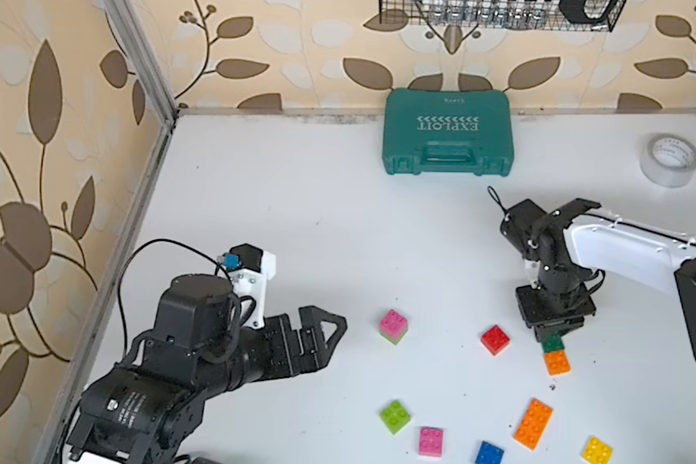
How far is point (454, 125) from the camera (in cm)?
114.1
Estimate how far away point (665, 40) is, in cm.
112.0
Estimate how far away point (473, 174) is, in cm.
112.1
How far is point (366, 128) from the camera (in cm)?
120.2
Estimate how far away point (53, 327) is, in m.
0.87
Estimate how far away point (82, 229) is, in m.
0.98
